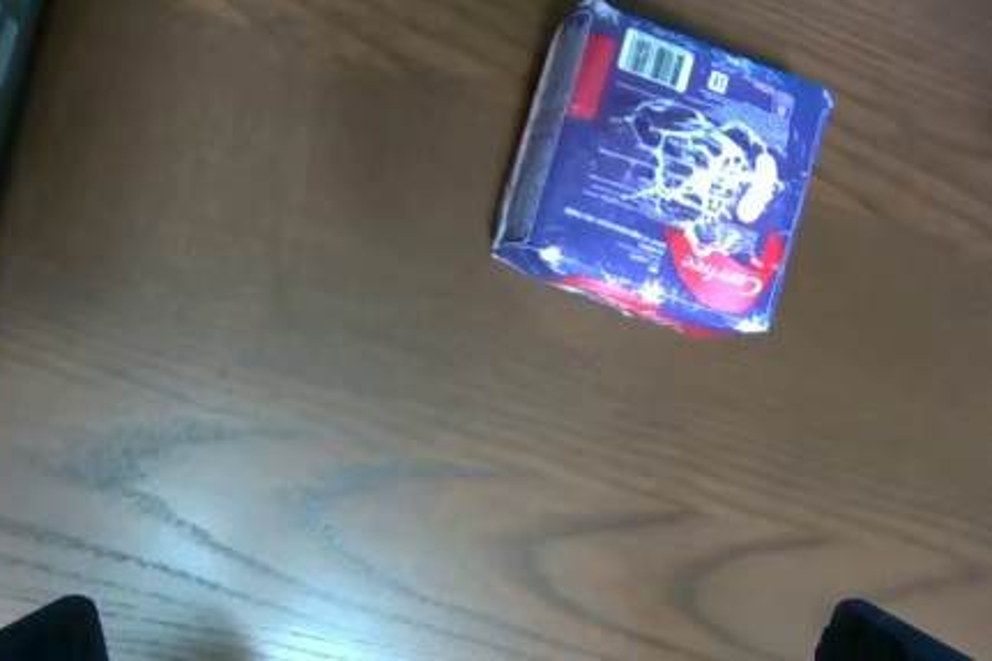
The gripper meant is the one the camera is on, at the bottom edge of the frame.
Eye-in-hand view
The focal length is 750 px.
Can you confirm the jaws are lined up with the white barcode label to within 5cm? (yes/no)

no

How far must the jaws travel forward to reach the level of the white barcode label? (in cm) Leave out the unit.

28.4

